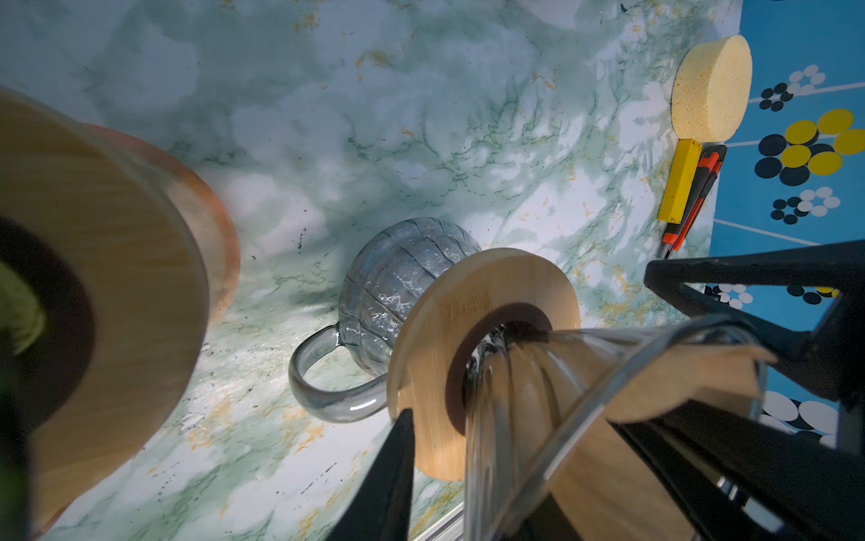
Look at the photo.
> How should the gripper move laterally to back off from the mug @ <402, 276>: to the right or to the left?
right
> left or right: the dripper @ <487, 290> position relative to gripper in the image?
right
